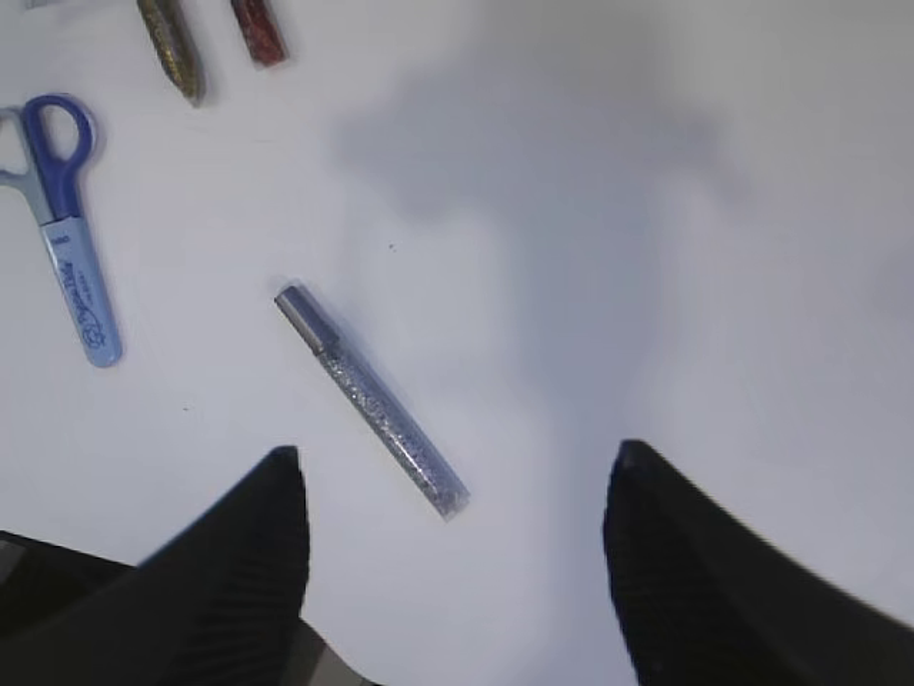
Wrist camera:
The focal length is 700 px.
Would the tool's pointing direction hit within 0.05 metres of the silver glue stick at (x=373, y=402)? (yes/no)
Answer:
No.
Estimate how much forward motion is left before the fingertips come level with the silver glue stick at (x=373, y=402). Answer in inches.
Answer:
6.9
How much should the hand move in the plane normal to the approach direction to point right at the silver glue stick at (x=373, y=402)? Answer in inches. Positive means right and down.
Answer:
-1.3, 3.7
